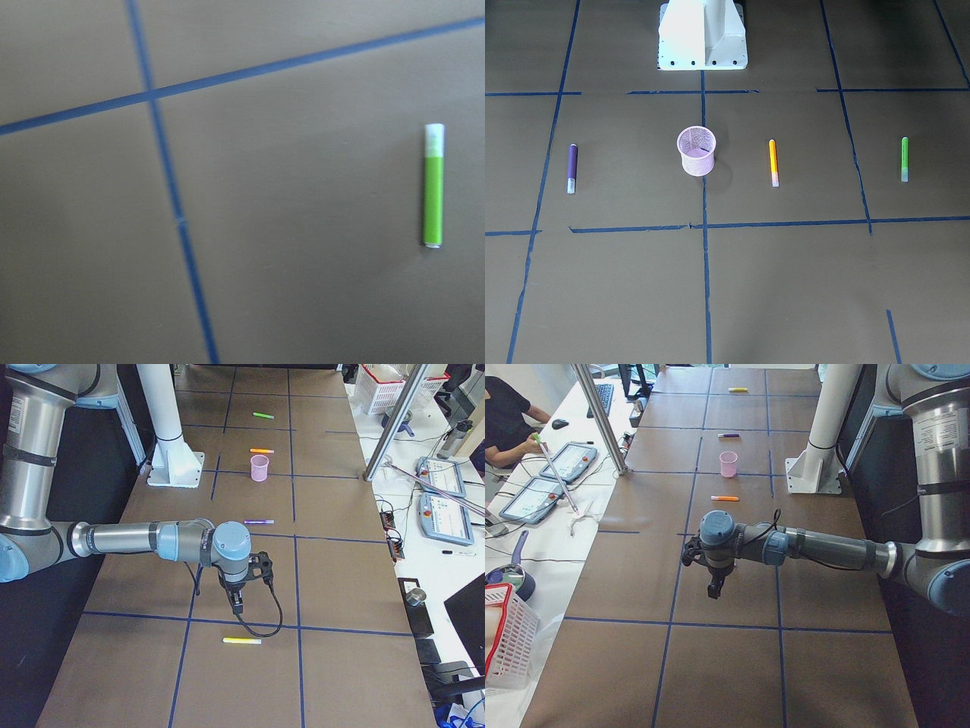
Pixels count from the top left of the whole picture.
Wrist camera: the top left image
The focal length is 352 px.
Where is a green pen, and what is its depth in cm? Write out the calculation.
Position in the image: (433, 185)
Edges: (432, 247), (435, 123)
Size in pixels = sqrt((435 - 432)^2 + (247 - 123)^2) = 124 px
Actual size: about 13.5 cm
Depth = focal length * actual size / size in pixels = 352 * 13.5 / 124 = 38.3 cm
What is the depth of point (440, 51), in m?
0.39
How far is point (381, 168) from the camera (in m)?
0.38
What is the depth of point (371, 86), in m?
0.39
